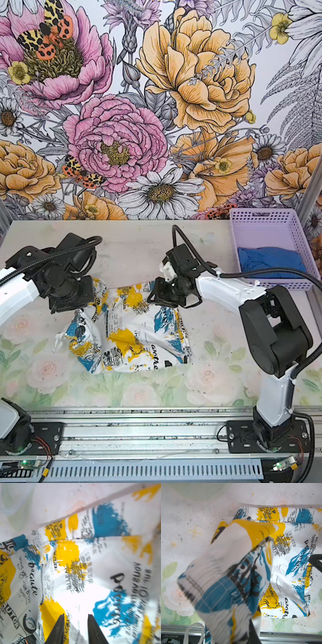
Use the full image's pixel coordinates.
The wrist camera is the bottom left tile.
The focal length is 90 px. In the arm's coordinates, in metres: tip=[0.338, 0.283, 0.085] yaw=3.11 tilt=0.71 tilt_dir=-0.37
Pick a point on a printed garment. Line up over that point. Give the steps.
Printed garment: at (75, 566)
Spot straight below the gripper: (97, 597)
Gap right in the image ≈ -0.040 m
Gap up in the image ≈ 0.038 m
Image right, in the arm's axes = (cos(yaw), sin(yaw)) = (cos(3.11), sin(3.11)) = (-1.000, 0.032)
Image up, in the arm's axes = (-sin(yaw), cos(yaw)) = (-0.032, -1.000)
Move = gap right * image right + gap up * image up = -0.040 * (-1.000, 0.032) + 0.038 * (-0.032, -1.000) = (0.039, -0.039) m
Target = tip + move = (0.338, 0.283) + (0.039, -0.039) = (0.377, 0.244) m
Length of the move = sqrt(0.039^2 + (-0.039)^2) = 0.055 m
Lined up before moving (within 0.02 m)? 0.055 >= 0.02, so no
